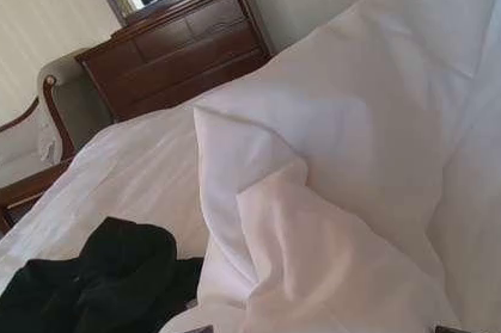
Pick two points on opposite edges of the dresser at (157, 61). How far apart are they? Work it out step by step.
True size ≈ 111.7 cm
Endpoints: (97, 88), (257, 18)
Apparent size = √((257 - 97)² + (88 - 18)²) = 175 px
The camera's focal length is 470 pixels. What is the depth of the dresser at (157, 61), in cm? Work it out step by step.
Depth = focal length · true size / apparent size = 470 · 111.7 / 175 = 300.0 cm
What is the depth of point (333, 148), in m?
0.317
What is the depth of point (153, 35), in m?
2.854
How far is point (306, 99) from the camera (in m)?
0.311
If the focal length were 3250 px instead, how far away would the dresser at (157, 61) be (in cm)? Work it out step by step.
Depth = focal length · true size / apparent size = 3250 · 111.7 / 175 = 2074.4 cm
